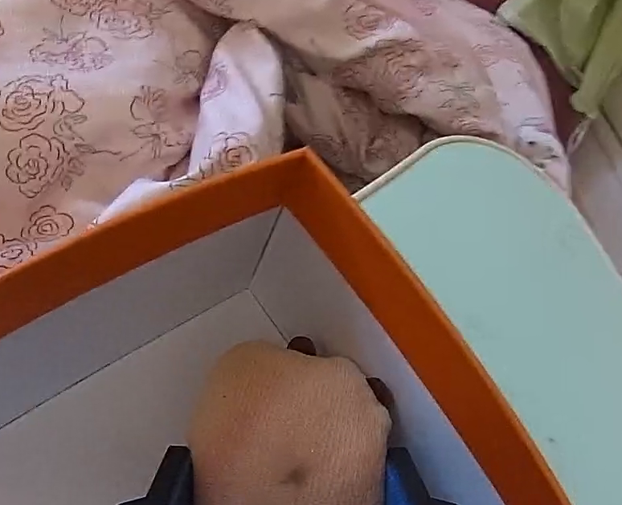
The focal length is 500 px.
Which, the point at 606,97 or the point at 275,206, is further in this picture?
the point at 606,97

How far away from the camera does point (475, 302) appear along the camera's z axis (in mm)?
191

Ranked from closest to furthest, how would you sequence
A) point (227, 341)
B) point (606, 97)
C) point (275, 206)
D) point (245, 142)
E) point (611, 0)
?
1. point (275, 206)
2. point (227, 341)
3. point (245, 142)
4. point (611, 0)
5. point (606, 97)

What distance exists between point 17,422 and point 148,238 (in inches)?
2.79

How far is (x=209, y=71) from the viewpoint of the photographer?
277mm

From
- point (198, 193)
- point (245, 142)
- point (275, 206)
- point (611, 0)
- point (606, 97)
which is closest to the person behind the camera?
point (198, 193)

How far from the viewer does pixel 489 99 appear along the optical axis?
0.951 ft

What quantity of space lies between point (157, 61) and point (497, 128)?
206 mm

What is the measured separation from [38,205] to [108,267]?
166 millimetres

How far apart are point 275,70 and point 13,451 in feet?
0.76

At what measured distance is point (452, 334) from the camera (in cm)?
9.5

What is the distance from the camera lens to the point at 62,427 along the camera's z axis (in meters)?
0.12

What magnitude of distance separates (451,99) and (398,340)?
214mm

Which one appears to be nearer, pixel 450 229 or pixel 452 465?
pixel 452 465

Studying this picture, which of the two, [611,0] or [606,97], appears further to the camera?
[606,97]

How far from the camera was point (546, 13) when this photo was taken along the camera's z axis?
52.6 centimetres

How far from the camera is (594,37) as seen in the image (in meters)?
0.53

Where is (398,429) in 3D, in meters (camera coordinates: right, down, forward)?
(0.023, 0.045, 0.120)

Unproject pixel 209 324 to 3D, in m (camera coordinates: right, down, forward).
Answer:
(-0.031, 0.022, 0.148)

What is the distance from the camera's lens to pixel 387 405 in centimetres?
12.0

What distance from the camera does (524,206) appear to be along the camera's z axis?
0.23 metres

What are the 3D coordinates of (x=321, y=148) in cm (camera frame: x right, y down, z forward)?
(0.7, -7.2, 33.3)

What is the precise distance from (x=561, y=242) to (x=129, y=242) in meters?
0.21
